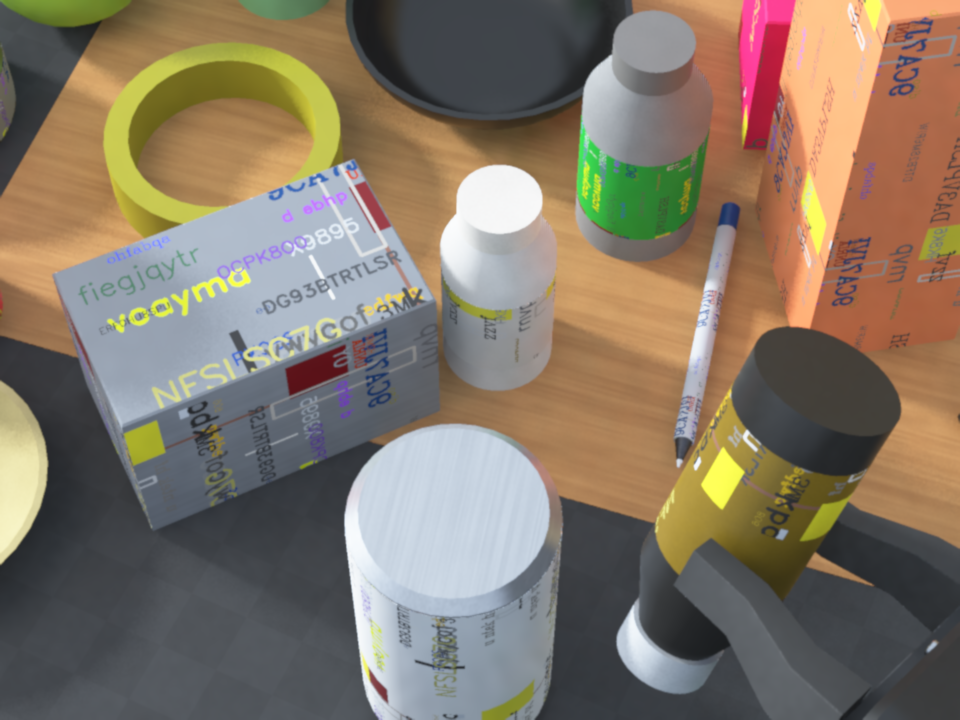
[request] Which has the lower depth value, the spot at (356, 262) or the can @ (455, 575)?
[reply] can @ (455, 575)
[request] Which would the camera see as farther away: the box @ (254, 341) or the bottle @ (758, 490)?
[reply] box
[request] The spot at (650, 220): more than 200 cm from the lens or not?
[reply] No.
